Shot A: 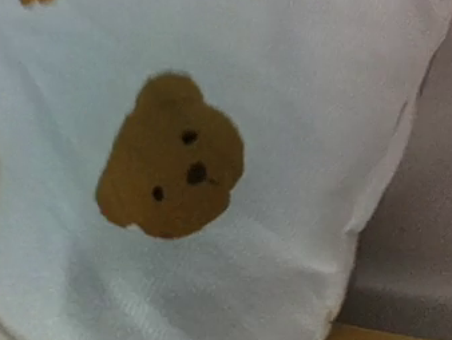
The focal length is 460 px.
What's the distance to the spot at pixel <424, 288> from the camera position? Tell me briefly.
I'd estimate 0.211m.

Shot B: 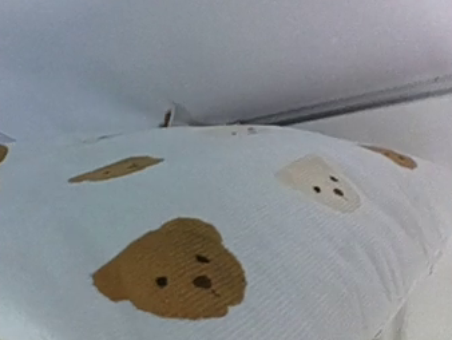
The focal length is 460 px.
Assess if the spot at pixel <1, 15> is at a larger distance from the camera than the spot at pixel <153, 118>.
nope

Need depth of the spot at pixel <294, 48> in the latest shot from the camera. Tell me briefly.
Maybe 0.467m.

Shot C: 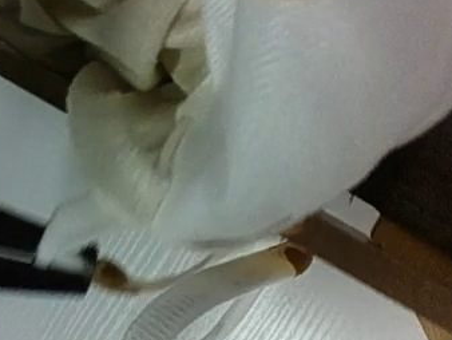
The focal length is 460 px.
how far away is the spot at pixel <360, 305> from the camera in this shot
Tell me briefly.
Roughly 0.206m.

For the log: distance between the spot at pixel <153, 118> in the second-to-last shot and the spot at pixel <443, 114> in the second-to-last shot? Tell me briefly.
Roughly 0.395m.

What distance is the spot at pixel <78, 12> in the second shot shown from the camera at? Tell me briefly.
Depth: 0.447m.

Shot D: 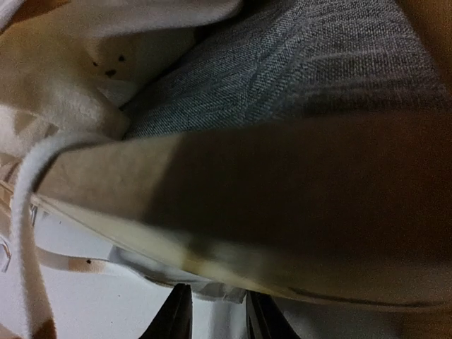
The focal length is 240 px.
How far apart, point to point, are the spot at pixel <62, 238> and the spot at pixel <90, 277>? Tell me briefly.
~0.088m

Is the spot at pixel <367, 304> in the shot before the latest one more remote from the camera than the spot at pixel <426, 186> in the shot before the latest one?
yep

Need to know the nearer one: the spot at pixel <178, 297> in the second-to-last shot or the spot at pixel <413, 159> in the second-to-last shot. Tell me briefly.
Going with the spot at pixel <178, 297> in the second-to-last shot.

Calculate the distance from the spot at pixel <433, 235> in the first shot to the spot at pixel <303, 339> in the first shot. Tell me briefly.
Approximately 0.123m.

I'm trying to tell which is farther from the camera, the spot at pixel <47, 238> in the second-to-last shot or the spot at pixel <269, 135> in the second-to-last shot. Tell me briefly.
The spot at pixel <47, 238> in the second-to-last shot is further away.

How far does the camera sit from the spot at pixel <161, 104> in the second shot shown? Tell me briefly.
That's 0.610m.

